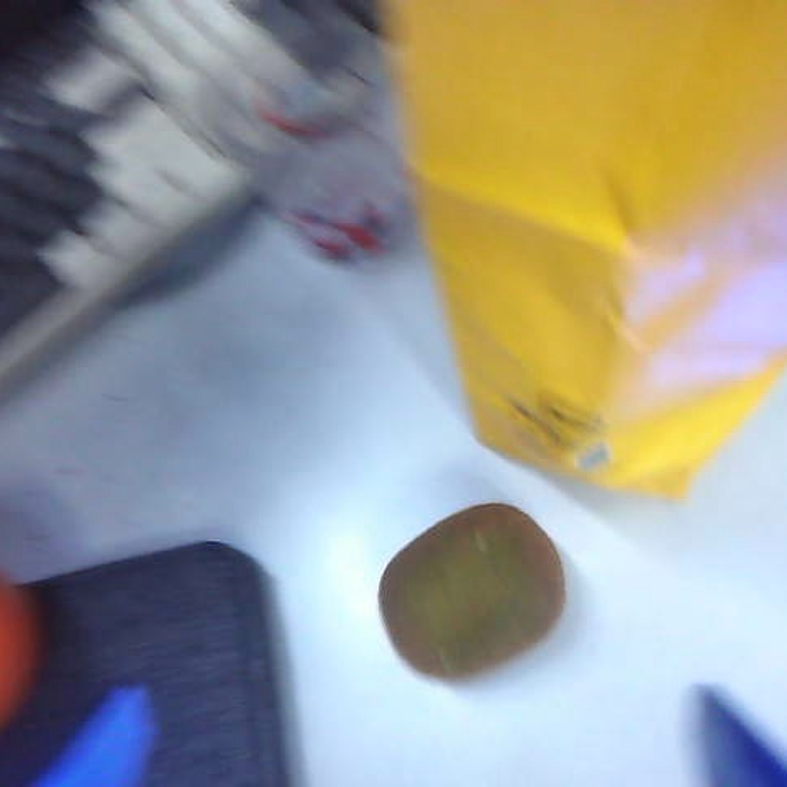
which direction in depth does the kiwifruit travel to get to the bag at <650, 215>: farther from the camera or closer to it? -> Closer.
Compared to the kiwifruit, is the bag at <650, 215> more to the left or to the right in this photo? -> Right.
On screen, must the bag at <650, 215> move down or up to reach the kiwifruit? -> Down.
